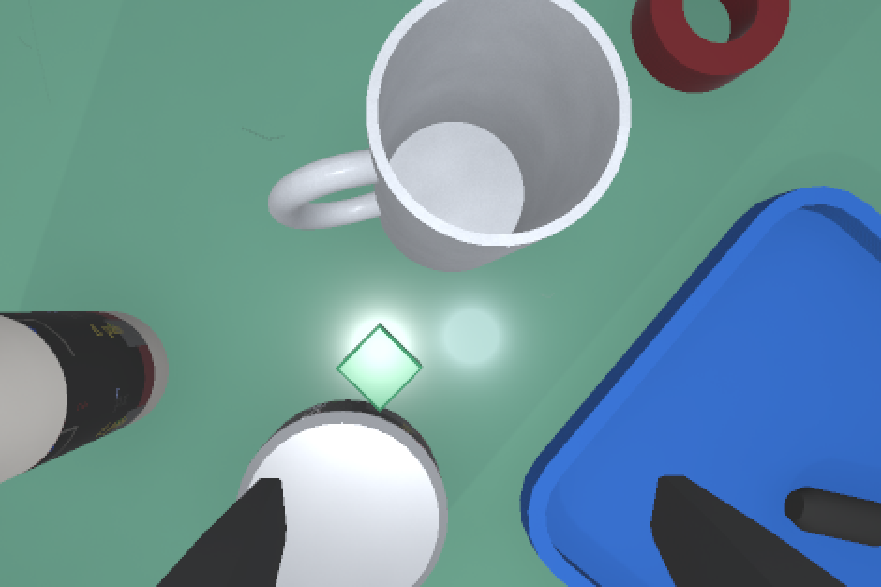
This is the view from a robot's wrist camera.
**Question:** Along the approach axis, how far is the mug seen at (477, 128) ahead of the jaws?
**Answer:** Estimated 18 cm.

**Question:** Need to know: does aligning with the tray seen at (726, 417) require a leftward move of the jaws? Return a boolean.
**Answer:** False

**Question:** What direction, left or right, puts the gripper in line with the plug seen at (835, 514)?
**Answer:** Right, no doubt.

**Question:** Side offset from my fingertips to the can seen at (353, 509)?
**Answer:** Roughly 3 cm to the left for the can seen at (353, 509).

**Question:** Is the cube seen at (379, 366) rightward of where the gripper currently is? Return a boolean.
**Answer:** False

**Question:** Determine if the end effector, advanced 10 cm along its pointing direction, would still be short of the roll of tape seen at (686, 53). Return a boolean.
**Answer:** True

